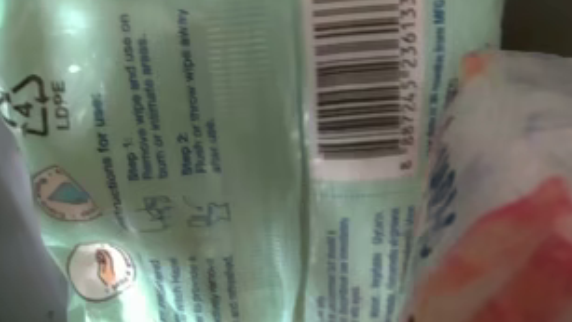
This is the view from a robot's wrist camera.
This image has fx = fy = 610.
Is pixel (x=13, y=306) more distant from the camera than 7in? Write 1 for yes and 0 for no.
0
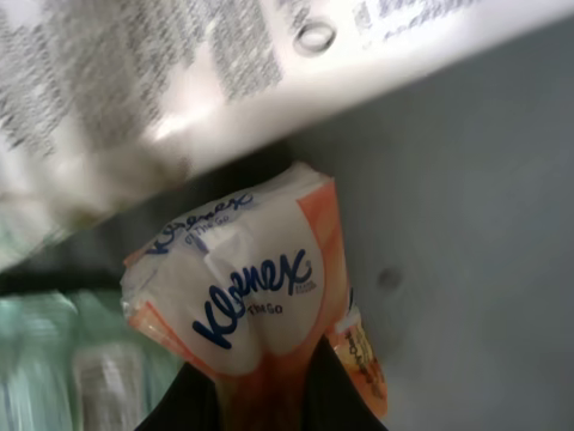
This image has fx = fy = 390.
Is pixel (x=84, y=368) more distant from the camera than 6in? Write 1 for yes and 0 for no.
0
